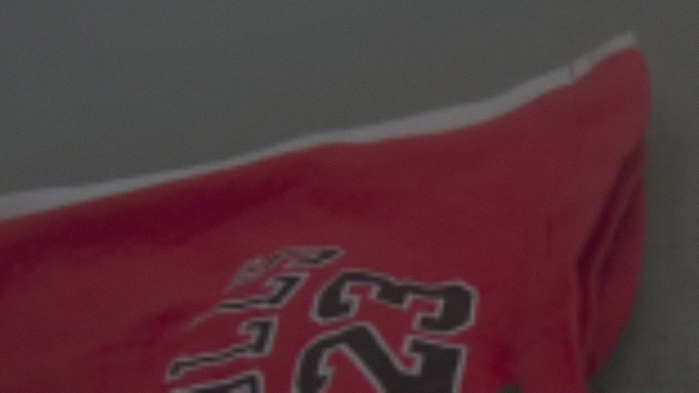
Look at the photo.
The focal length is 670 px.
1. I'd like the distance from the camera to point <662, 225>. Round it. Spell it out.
Thirteen centimetres
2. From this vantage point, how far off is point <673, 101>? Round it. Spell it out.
Seventeen centimetres
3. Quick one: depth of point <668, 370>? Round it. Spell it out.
Ten centimetres
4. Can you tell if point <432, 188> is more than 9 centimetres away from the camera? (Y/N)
Y
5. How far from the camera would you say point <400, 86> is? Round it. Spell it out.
Twenty-seven centimetres
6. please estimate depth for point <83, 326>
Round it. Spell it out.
Seventeen centimetres
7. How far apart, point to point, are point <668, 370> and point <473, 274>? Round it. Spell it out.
Four centimetres
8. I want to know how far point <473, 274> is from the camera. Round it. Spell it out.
Thirteen centimetres
